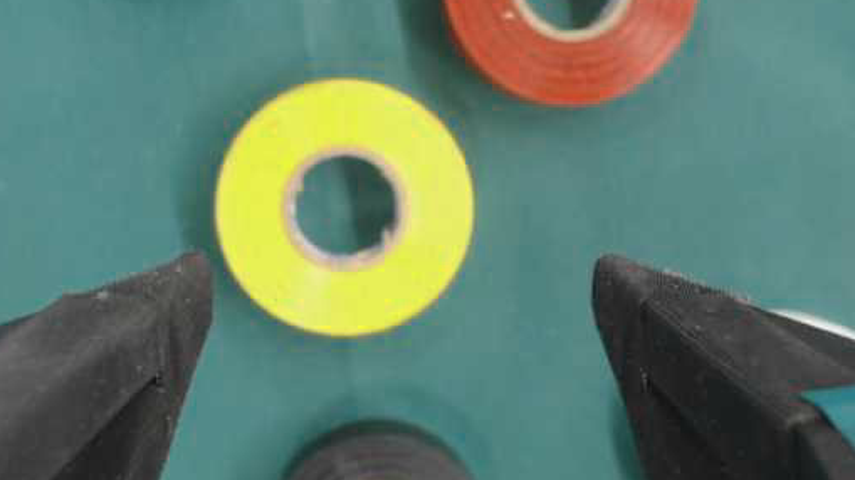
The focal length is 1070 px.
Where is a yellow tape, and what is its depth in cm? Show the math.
Position in the image: (341, 296)
Edges: (215, 208), (472, 208)
Apparent span = 472 − 215 = 257 px
Actual span ≈ 7.6 cm
Depth = focal length × actual span / apparent span = 1070 × 7.6 / 257 = 31.6 cm
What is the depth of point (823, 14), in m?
0.335
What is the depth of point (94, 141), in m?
0.328
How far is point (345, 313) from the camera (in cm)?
31.7
